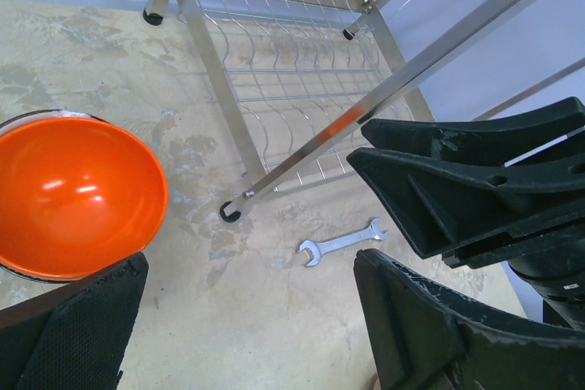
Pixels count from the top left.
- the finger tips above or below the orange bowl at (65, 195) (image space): Below.
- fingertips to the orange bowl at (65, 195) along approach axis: 8.2 cm.
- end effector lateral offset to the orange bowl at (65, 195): 13.7 cm to the left.
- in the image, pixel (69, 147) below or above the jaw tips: Above.
